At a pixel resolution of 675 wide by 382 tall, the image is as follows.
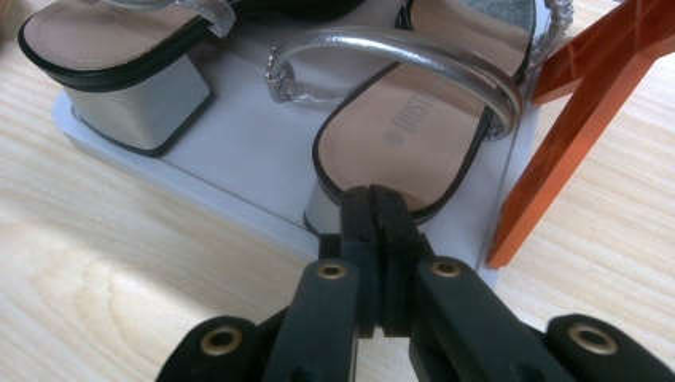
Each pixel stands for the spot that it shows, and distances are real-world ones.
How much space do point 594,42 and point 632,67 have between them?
0.047 m

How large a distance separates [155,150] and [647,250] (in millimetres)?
250

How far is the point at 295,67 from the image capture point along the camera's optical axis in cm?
20.8

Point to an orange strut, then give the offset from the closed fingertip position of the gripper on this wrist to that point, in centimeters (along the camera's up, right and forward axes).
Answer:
(573, 136), offset (2.6, 7.6, 1.1)

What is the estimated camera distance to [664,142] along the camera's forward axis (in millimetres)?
200

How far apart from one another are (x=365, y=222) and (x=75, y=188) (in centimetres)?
16.5

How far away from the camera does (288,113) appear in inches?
7.38

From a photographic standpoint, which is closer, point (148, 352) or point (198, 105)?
point (148, 352)

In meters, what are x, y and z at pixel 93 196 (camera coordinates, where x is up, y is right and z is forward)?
(-0.003, -0.121, 0.171)

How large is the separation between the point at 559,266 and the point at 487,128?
0.085 metres

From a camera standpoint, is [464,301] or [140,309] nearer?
[464,301]

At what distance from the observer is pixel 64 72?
12.8 cm

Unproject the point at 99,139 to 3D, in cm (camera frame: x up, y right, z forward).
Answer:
(2.6, -11.8, 17.2)

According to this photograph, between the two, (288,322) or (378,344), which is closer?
(288,322)

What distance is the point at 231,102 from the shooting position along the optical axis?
0.188m

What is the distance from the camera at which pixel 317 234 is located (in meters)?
0.150

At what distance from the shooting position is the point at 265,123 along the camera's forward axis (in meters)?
0.183

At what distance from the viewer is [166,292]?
6.02 inches
